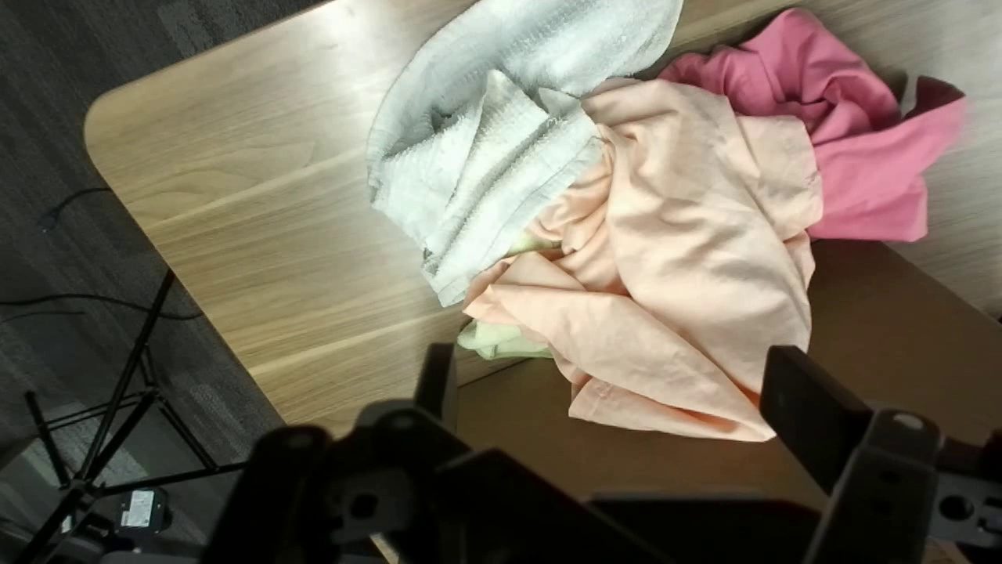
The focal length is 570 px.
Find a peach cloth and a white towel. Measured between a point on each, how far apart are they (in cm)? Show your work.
Peach cloth: at (662, 298), depth ≈ 41.6 cm
White towel: at (485, 134), depth ≈ 41.0 cm
Offset in the image plane ≈ 17.4 cm
Depth offset = 41.6 − 41.0 = 0.6 cm
Total distance = √(offset in the image plane² + depth offset²) = √(17.4² + 0.6²) = 17.4 cm
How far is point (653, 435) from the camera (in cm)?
44.2
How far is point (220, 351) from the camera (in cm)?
147.7
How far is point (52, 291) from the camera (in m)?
1.376
